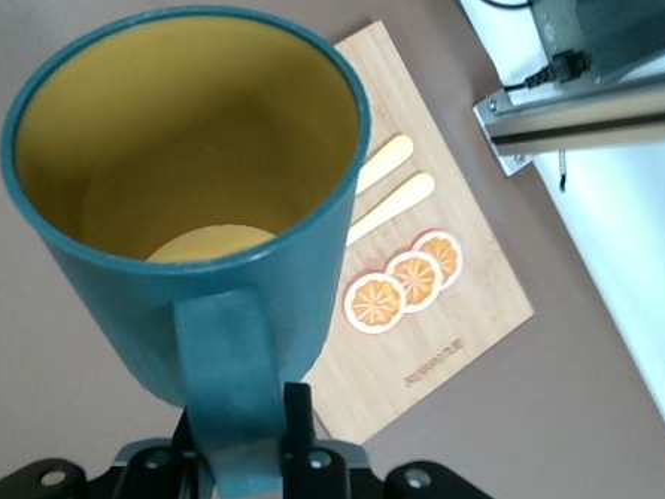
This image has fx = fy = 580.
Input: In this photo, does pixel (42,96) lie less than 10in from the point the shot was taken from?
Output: Yes.
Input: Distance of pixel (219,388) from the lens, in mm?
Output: Around 107mm.
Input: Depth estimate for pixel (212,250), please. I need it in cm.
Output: Around 21.0cm.
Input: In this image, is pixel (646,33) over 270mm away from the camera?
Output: Yes.
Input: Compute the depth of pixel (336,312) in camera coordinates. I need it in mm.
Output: Around 532mm.
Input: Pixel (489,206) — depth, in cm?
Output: Around 59.2cm.
